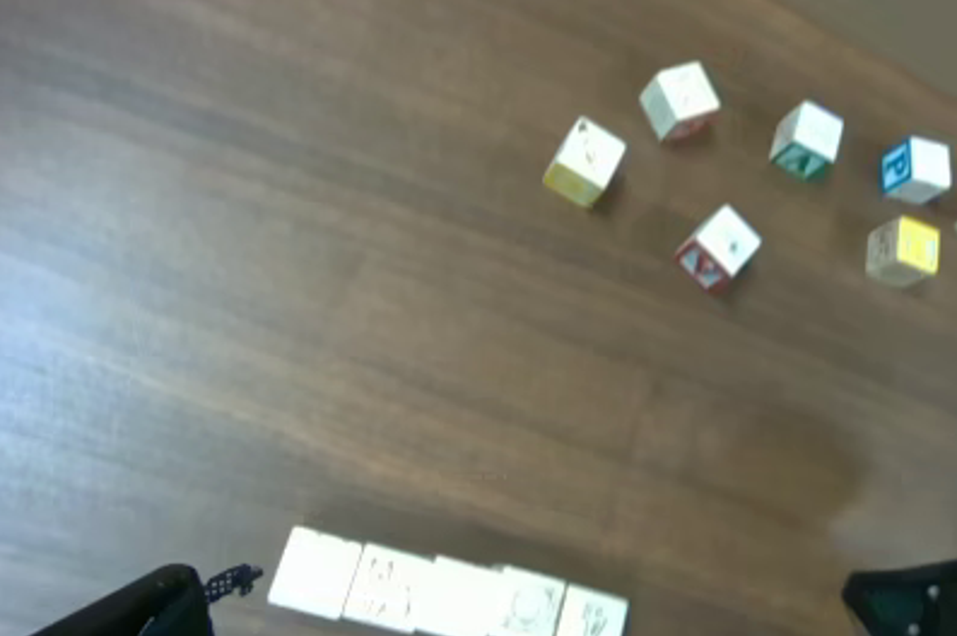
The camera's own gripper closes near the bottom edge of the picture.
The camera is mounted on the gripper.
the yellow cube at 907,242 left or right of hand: right
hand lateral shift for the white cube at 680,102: right 47 millimeters
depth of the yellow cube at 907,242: 469 millimeters
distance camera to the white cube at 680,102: 438 millimeters
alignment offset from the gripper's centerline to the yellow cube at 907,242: right 187 millimeters; down 87 millimeters
